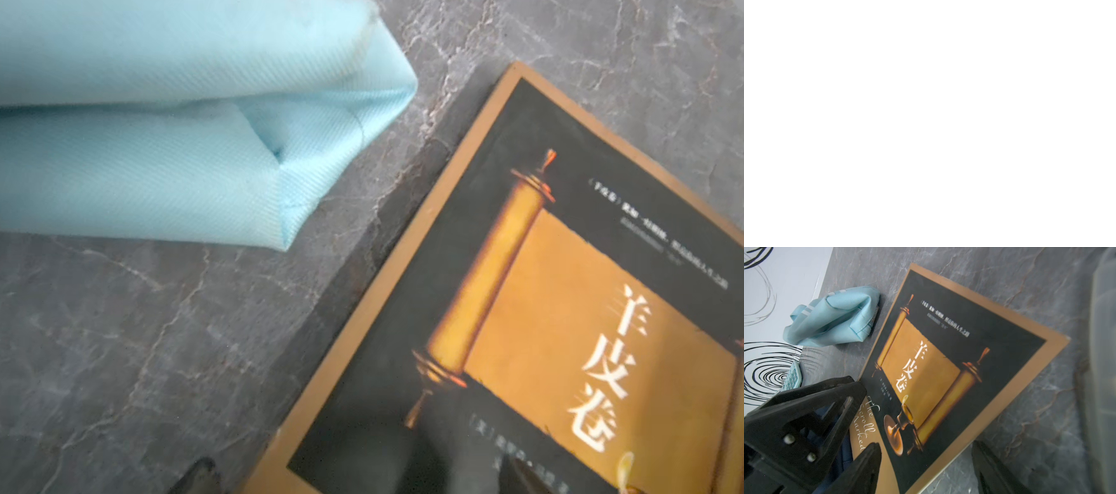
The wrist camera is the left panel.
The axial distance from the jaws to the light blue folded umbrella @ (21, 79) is 0.7 centimeters.
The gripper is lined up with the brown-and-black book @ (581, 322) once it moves 6.9 centimeters right and 0.6 centimeters up.
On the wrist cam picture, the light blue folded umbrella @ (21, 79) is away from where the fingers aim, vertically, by 7.9 centimeters up.
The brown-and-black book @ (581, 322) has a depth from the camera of 13.1 centimeters.
